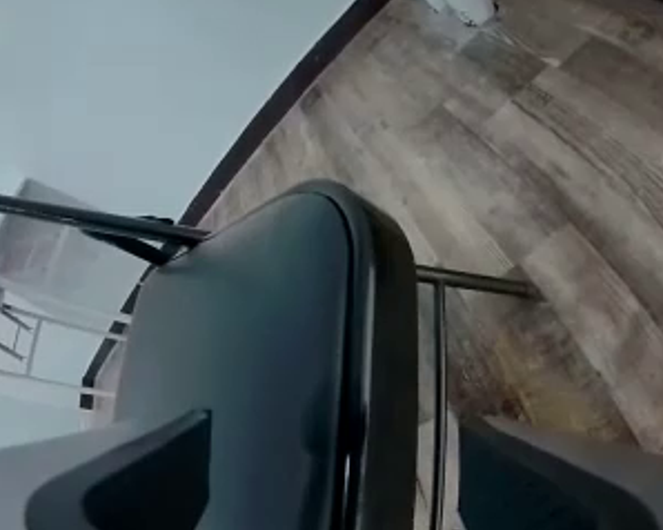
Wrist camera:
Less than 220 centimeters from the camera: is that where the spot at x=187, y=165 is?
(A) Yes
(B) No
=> A
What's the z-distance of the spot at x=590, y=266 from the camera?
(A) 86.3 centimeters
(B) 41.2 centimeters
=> B
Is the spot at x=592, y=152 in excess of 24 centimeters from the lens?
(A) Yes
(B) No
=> A
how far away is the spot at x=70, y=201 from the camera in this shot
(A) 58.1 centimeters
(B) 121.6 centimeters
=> B
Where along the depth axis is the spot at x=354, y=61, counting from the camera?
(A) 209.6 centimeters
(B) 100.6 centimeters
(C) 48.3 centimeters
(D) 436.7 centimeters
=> B
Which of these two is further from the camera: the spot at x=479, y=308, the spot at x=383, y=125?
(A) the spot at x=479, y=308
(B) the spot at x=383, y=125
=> B
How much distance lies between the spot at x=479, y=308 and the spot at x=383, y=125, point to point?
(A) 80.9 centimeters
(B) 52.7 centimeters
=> B
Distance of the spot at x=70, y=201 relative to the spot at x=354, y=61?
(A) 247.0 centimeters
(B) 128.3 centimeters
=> B
